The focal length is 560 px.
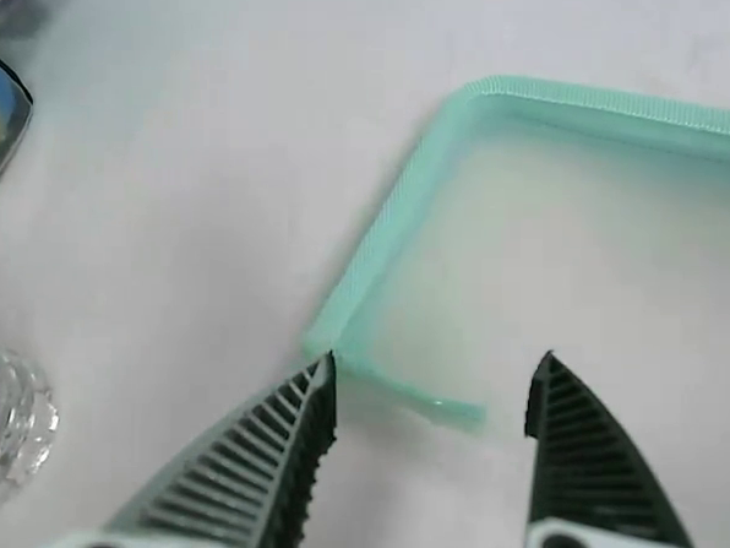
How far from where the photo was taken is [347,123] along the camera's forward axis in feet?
0.751

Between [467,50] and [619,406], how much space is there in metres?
0.145

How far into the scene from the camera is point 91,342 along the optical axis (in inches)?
8.67

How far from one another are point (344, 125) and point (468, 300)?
0.297 feet

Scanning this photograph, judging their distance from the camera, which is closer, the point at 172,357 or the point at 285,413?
the point at 285,413

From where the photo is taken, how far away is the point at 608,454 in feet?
0.327

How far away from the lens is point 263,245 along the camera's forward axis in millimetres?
219

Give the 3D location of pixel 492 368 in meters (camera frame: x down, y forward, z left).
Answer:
(0.031, 0.184, -0.042)

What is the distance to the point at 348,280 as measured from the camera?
203mm

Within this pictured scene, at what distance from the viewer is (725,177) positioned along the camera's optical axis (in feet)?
0.611

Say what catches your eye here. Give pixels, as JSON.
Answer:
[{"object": "small clear bottle", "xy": [5, 433]}]

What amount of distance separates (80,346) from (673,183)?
0.744ft

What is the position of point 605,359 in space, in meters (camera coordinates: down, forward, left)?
(0.027, 0.178, -0.075)

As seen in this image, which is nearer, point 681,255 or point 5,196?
point 681,255

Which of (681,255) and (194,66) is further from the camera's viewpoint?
(194,66)

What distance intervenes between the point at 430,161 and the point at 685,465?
0.126 metres

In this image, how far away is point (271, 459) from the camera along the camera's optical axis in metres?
0.098

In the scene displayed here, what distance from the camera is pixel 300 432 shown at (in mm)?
106
